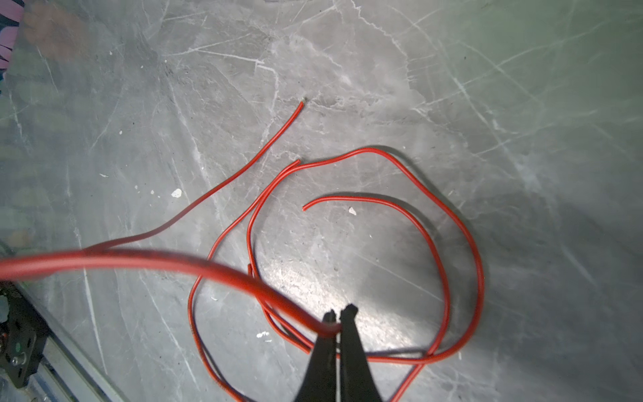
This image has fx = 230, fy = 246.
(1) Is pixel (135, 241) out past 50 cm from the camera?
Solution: nope
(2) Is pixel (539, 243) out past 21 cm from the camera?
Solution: nope
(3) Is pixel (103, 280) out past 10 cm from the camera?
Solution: yep
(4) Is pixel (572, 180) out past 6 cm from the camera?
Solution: yep
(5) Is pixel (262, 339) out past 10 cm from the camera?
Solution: yep
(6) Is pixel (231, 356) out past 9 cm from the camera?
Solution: yep
